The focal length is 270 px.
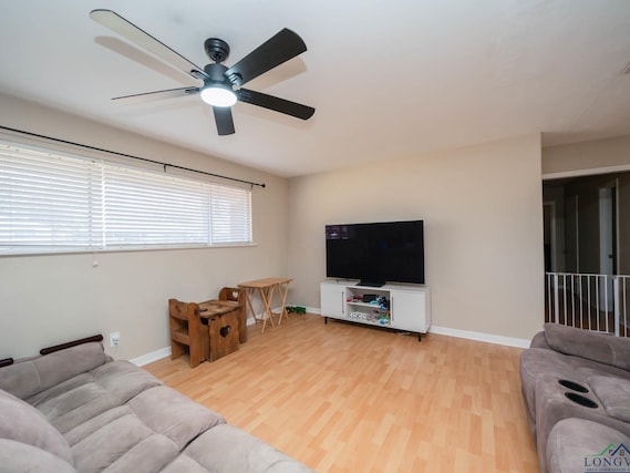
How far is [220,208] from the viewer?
3669mm

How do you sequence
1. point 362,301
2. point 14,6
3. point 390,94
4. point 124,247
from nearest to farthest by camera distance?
1. point 14,6
2. point 390,94
3. point 124,247
4. point 362,301

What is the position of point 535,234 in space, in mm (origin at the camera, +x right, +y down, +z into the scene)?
(2414, -25, 3052)

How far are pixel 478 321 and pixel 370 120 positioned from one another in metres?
2.70

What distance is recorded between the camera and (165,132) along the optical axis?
2.69 metres

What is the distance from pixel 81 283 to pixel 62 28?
1945 mm

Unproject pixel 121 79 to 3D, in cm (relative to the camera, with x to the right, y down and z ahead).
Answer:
(-135, -109, 181)

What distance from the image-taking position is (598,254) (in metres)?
4.44

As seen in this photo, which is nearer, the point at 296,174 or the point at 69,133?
the point at 69,133

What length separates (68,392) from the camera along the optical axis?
4.93 feet

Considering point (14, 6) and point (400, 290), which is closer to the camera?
point (14, 6)

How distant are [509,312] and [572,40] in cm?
266

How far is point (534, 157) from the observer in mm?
3031

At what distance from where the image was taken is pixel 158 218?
2929mm

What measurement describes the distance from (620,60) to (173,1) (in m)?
2.69

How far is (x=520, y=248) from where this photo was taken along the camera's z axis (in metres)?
3.12

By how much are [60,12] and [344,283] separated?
12.0ft

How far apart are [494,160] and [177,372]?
4138mm

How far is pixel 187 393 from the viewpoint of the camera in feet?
7.27

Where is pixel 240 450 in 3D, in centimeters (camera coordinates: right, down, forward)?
(-31, 88, 110)

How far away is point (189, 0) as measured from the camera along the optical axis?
1.25 meters

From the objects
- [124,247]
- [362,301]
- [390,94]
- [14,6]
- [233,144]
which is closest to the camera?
[14,6]

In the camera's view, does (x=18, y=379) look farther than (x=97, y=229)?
No
